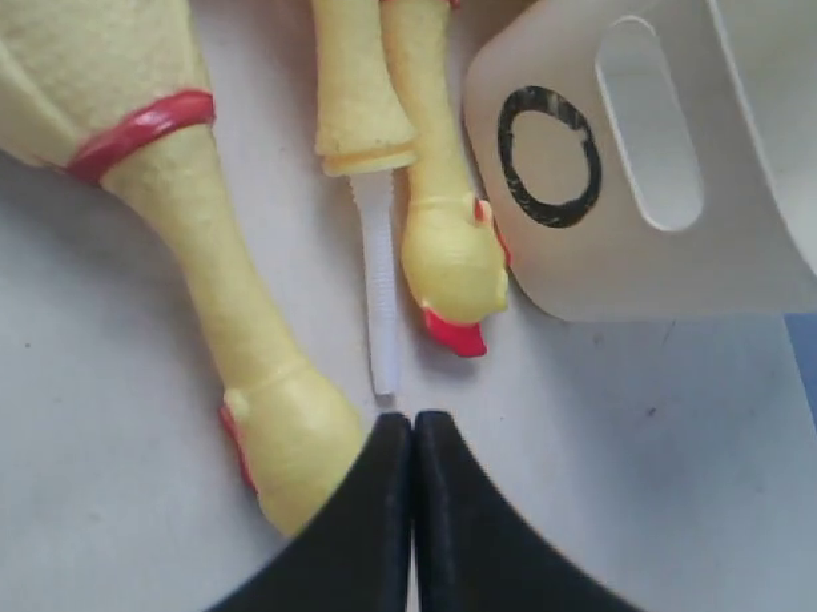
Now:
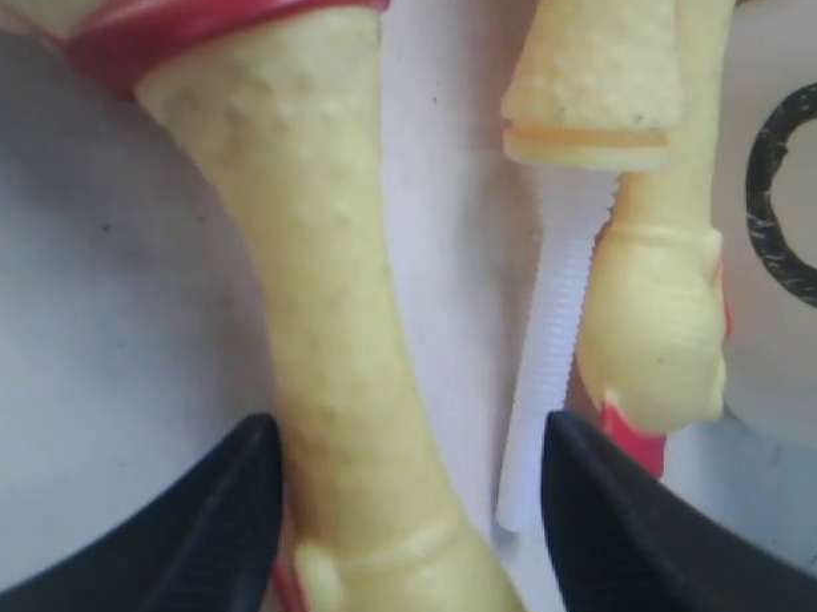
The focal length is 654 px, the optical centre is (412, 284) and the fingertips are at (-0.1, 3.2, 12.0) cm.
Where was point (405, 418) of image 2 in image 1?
[265, 314]
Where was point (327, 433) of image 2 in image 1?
[223, 327]
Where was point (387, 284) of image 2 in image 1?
[242, 249]
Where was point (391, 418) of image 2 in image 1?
[255, 315]
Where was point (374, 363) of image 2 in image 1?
[241, 289]
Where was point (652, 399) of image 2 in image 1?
[451, 300]
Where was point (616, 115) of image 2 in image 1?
[366, 141]
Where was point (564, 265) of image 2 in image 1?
[375, 229]
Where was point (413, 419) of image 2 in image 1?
[270, 315]
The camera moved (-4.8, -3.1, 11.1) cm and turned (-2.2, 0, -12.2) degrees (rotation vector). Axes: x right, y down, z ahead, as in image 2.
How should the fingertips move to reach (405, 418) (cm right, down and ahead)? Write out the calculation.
In image 1: (265, 314)
Lens distortion: small
Without the rotation = (265, 314) rotated by (2.2, 0, 12.2) degrees = (265, 257)
Disparity in y = 257 - 418 = -161 px
Pixels from centre = 257 - 284 = -27 px
Depth = (focal length × move down - pixels from centre × move ahead) / disparity = (654 × (-3.1) - (-27) × 11.1) / (-161) = (-2027.4 - (-299.7)) / (-161) = -1727.7 / (-161) = 10.7 cm
Right of the camera = (x - centre x) × depth / focal length = (405 - 412) × 10.7 / 654 = -0.1 cm
Down from the camera = (y - centre y) × depth / focal length = (418 - 284) × 10.7 / 654 = 2.2 cm
From the fingertips = (right, down, depth) - fingertips = (-0.1, 2.2, 10.7) - (-0.1, 3.2, 12.0) = (0.0, -1.0, -1.3) cm
Is that point where the fingertips would close? maybe
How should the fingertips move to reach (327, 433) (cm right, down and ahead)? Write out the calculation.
In image 1: (223, 327)
Lens distortion: small
Without the rotation = (223, 327) rotated by (2.2, 0, 12.2) degrees = (221, 261)
Disparity in y = 261 - 433 = -172 px
Pixels from centre = 261 - 284 = -23 px
Depth = (focal length × move down - pixels from centre × move ahead) / disparity = (654 × (-3.1) - (-23) × 11.1) / (-172) = (-2027.4 - (-255.3)) / (-172) = -1772.1 / (-172) = 10.3 cm
Right of the camera = (x - centre x) × depth / focal length = (327 - 412) × 10.3 / 654 = -1.3 cm
Down from the camera = (y - centre y) × depth / focal length = (433 - 284) × 10.3 / 654 = 2.3 cm
From the fingertips = (right, down, depth) - fingertips = (-1.3, 2.3, 10.3) - (-0.1, 3.2, 12.0) = (-1.2, -0.9, -1.7) cm
Is that point where the fingertips would close? maybe
